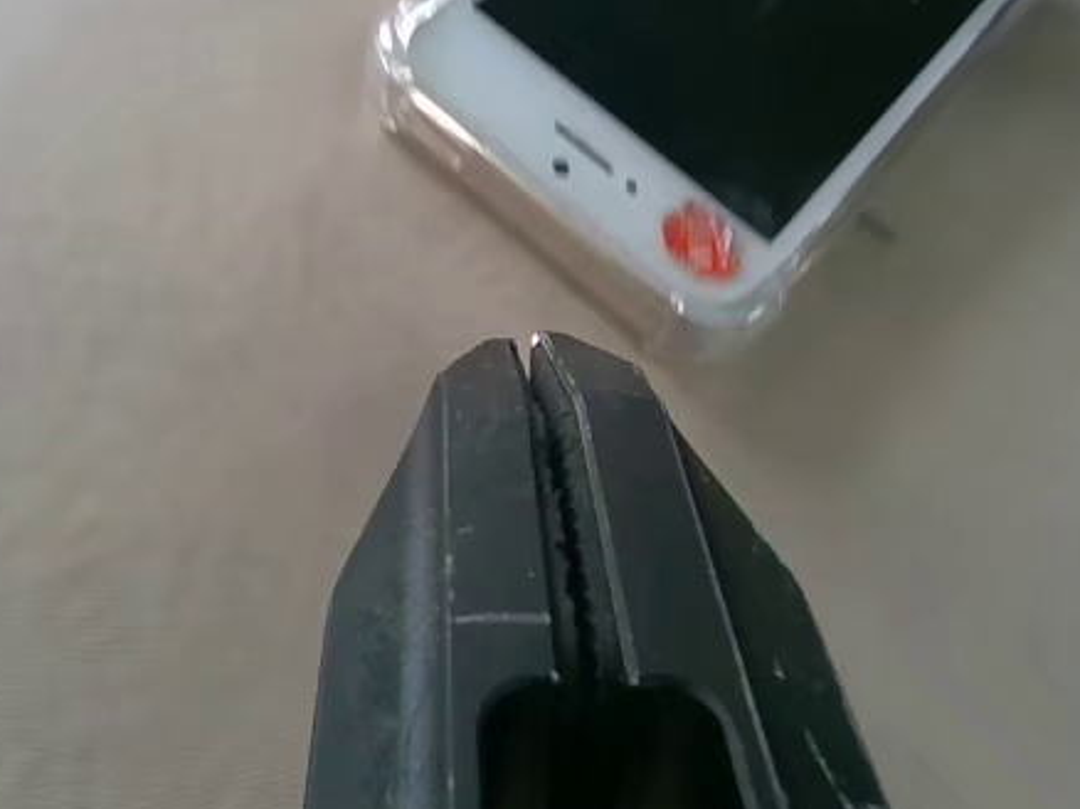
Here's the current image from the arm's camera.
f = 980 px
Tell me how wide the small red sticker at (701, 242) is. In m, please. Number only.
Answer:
0.011
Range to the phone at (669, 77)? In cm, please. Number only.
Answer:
13.3
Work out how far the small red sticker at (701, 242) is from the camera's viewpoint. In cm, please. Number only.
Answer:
12.3
